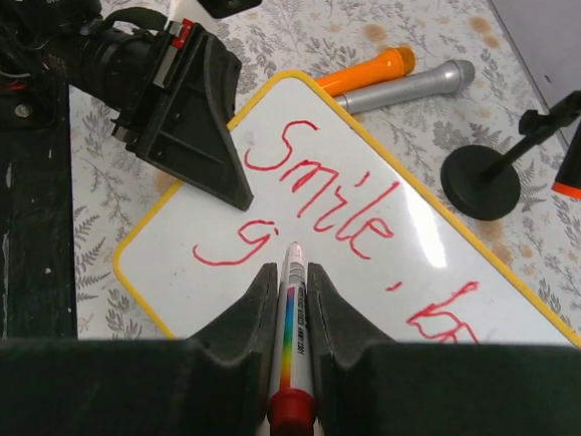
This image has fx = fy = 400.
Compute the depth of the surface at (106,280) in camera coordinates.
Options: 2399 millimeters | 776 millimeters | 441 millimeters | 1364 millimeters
441 millimeters
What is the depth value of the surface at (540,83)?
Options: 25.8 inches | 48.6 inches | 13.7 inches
25.8 inches
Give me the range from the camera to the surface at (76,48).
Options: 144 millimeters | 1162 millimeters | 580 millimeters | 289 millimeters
289 millimeters
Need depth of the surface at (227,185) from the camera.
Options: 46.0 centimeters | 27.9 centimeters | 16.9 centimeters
27.9 centimeters
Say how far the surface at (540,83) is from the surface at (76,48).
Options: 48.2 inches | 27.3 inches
27.3 inches
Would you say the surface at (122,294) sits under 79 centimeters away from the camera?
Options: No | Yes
Yes
